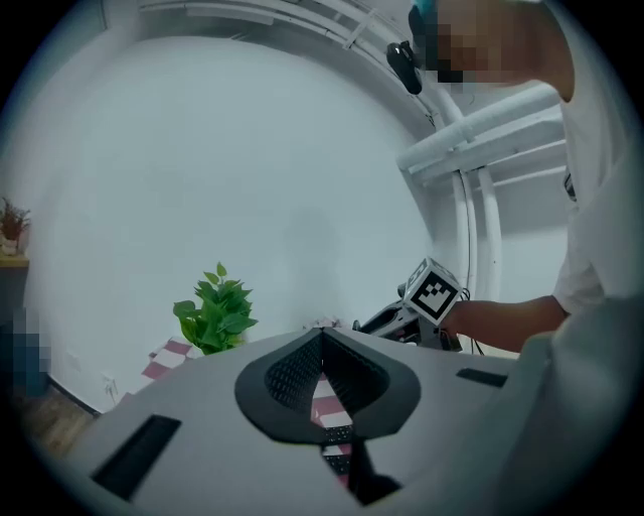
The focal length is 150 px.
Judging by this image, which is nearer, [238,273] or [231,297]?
[231,297]

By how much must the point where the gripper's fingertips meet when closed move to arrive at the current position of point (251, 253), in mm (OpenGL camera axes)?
(-257, 62, -409)

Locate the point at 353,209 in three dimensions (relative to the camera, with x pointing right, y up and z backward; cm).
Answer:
(16.7, 23.5, -73.4)

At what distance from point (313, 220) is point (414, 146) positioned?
93.6 cm

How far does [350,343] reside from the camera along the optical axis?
82 millimetres

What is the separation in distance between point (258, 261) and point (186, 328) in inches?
12.23

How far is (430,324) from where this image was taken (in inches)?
7.16

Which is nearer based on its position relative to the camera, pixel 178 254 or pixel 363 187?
pixel 178 254

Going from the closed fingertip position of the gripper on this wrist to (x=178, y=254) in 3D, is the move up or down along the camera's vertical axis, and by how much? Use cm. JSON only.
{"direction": "up", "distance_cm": 5.9}

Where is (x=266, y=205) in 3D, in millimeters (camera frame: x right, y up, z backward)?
(-207, 195, -548)

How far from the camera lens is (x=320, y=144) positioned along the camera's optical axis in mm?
669

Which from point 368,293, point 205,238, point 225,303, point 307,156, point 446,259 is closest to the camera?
point 225,303

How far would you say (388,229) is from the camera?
84.8 cm

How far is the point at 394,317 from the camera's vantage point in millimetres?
236

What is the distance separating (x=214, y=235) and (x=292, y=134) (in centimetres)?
57.3

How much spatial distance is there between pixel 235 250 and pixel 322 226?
0.360 metres

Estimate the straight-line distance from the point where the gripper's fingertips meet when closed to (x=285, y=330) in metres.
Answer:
0.530

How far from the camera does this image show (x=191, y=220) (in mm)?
428

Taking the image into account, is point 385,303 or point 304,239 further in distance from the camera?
point 385,303

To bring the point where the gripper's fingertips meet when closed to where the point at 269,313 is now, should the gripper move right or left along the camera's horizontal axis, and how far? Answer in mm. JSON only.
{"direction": "left", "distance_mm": 200}

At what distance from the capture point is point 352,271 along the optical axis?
0.711 m

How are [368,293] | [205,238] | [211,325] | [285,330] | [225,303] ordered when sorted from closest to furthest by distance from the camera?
[211,325], [225,303], [205,238], [285,330], [368,293]

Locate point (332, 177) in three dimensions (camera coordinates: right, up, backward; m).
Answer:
(0.059, 0.379, -0.688)

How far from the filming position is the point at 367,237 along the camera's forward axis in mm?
766

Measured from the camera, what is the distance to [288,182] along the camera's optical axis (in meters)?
0.589

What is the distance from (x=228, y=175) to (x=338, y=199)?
0.482 m

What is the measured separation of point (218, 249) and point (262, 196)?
0.834 feet
